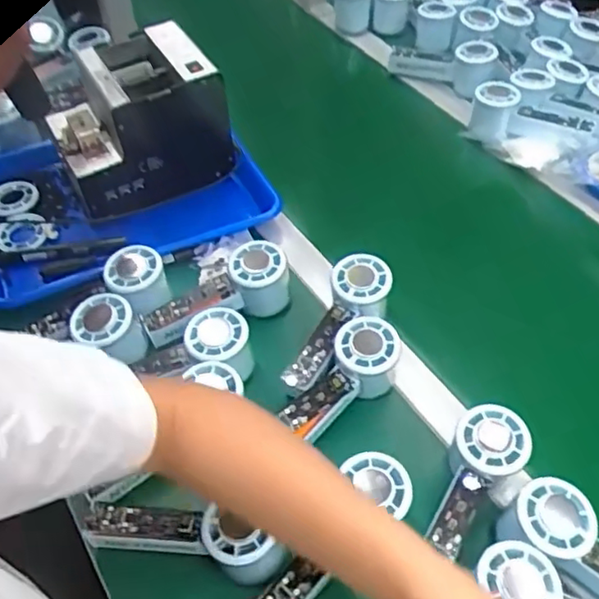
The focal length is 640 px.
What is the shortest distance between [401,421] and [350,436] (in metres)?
0.05

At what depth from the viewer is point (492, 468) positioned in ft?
1.62

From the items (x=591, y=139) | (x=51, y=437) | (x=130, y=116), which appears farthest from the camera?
(x=591, y=139)

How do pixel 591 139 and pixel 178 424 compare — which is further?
pixel 591 139

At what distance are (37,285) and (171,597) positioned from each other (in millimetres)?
346

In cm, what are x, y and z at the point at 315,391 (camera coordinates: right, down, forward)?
(1.4, 8.0, 54.8)

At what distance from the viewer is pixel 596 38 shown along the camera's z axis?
0.95m

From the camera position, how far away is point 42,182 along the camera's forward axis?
0.77 m

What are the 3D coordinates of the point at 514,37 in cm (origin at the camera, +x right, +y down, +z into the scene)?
(32.7, -39.8, 96.5)

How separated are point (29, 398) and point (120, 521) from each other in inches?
8.33

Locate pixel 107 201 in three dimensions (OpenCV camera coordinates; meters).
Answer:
(-0.216, -0.110, 0.716)

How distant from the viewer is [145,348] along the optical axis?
0.61 m

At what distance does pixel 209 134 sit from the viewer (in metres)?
0.72

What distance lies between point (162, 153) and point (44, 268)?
0.589ft

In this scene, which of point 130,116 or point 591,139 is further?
point 591,139

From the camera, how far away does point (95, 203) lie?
0.72 metres

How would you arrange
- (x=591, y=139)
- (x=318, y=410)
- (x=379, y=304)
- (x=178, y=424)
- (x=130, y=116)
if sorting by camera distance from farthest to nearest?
(x=591, y=139), (x=130, y=116), (x=379, y=304), (x=318, y=410), (x=178, y=424)

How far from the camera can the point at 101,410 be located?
1.116 ft

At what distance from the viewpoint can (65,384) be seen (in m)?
0.33

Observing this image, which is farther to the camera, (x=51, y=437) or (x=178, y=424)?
(x=178, y=424)

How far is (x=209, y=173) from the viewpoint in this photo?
2.444ft

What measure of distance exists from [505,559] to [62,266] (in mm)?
504

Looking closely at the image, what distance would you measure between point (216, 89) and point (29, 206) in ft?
0.86
